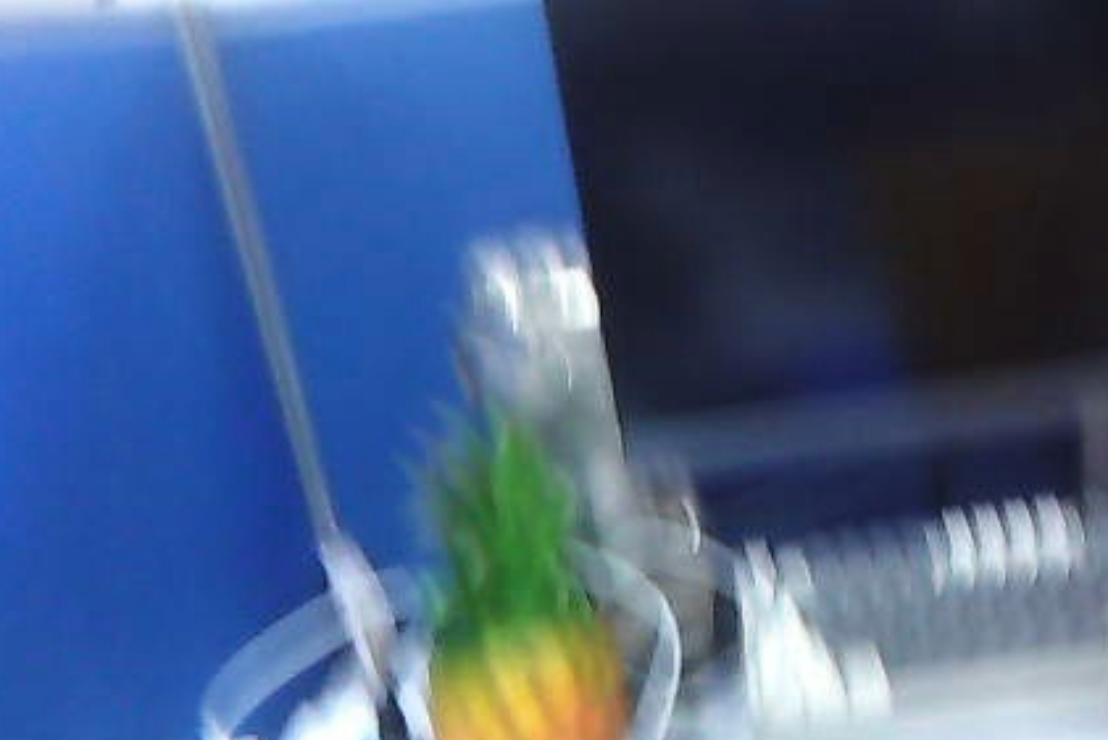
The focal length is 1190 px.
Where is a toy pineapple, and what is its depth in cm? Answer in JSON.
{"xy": [527, 672], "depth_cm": 56.8}
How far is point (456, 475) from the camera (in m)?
0.575
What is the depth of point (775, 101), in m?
0.576
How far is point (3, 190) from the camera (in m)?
0.502
